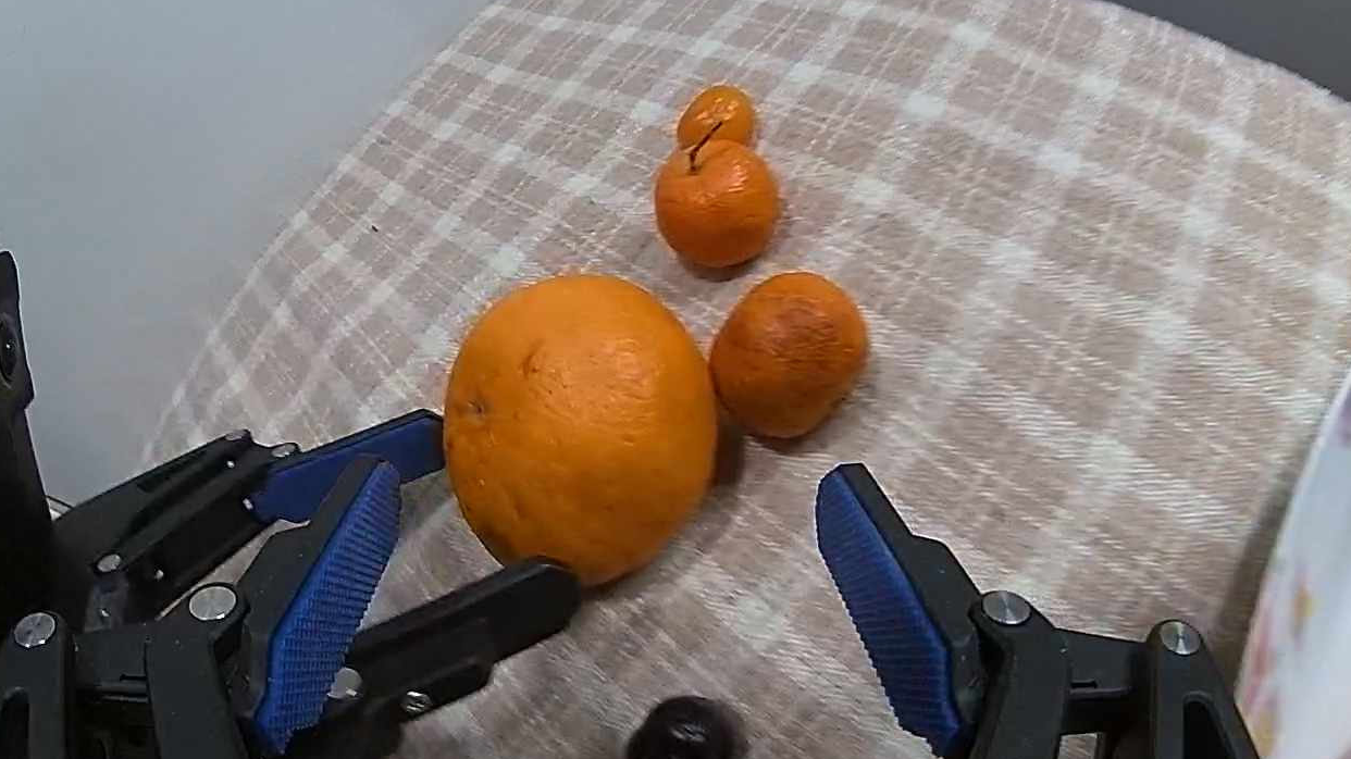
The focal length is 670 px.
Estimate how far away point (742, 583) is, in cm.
14.9
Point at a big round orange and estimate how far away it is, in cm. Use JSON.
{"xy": [583, 420], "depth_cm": 13.1}
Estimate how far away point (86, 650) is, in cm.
6.1
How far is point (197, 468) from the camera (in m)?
0.167
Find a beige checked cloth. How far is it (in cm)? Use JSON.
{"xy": [1115, 248], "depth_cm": 14.2}
